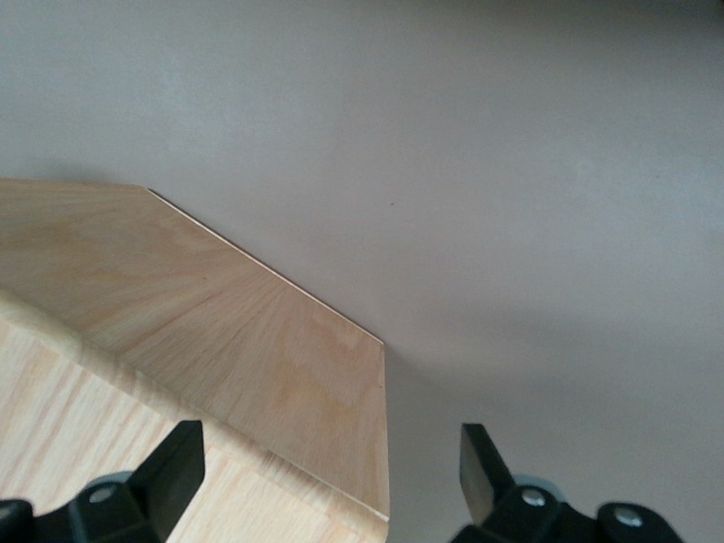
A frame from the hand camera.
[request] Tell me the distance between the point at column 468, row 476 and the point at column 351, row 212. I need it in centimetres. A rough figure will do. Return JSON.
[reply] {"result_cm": 38}
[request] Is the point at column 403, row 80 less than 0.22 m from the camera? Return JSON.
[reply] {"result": false}
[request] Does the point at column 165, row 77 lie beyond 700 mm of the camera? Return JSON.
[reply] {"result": false}
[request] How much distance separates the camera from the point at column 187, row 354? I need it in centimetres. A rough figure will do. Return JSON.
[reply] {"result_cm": 25}
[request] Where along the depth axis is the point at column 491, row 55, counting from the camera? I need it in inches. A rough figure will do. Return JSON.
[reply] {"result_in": 18}
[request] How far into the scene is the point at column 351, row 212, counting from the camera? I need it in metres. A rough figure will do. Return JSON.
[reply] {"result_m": 0.49}
